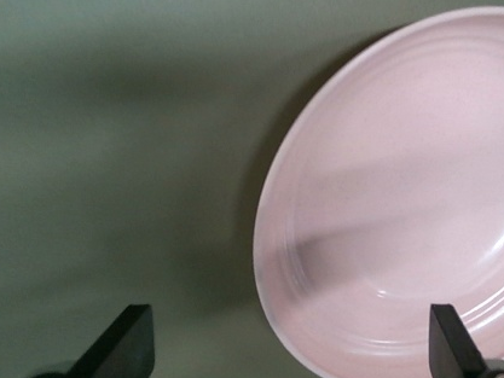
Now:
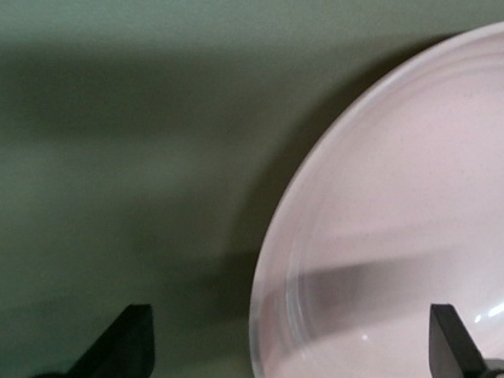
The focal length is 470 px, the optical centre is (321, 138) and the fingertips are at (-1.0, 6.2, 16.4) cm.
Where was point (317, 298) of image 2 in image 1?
[314, 256]
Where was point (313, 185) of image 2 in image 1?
[294, 163]
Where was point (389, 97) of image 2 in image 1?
[347, 86]
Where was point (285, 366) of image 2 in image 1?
[293, 309]
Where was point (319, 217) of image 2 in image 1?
[305, 187]
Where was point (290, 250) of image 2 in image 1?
[284, 217]
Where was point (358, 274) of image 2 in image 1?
[348, 235]
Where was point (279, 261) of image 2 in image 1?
[275, 228]
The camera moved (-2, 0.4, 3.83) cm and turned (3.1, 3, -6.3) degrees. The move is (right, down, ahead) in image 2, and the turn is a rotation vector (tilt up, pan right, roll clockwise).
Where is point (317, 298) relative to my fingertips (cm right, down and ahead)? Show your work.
In image 1: (314, 256)
Lens distortion: small
With the camera's turn undone = (314, 256) rotated by (-3.1, -3, 6.3) degrees = (275, 281)
Shift in x = 275 - 317 = -42 px
Pixels from centre = 275 - 321 = -46 px
Depth = (focal length * move right - pixels from centre * move ahead) / shift = (470 * (-2) - (-46) * 3.83) / (-42) = (-940 - (-176.18)) / (-42) = -763.82 / (-42) = 18.2 cm
Right of the camera = (x - centre x) * depth / focal length = (317 - 321) * 18.2 / 470 = -0.2 cm
Down from the camera = (y - centre y) * depth / focal length = (298 - 138) * 18.2 / 470 = 6.2 cm
From the fingertips = (right, down, depth) - fingertips = (-0.2, 6.2, 18.2) - (-1.0, 6.2, 16.4) = (0.8, 0.0, 1.8) cm
Would closing now pinch that exact spot? no
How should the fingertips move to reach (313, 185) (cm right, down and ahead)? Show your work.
In image 1: (294, 163)
Lens distortion: small
With the camera's turn undone = (294, 163) rotated by (-3.1, -3, 6.3) degrees = (265, 184)
Shift in x = 265 - 313 = -48 px
Pixels from centre = 265 - 321 = -56 px
Depth = (focal length * move right - pixels from centre * move ahead) / shift = (470 * (-2) - (-56) * 3.83) / (-48) = (-940 - (-214.48)) / (-48) = -725.52 / (-48) = 15.1 cm
Right of the camera = (x - centre x) * depth / focal length = (313 - 321) * 15.1 / 470 = -0.3 cm
Down from the camera = (y - centre y) * depth / focal length = (185 - 138) * 15.1 / 470 = 1.5 cm
From the fingertips = (right, down, depth) - fingertips = (-0.3, 1.5, 15.1) - (-1.0, 6.2, 16.4) = (0.7, -4.7, -1.3) cm
Would closing now pinch that exact spot? no
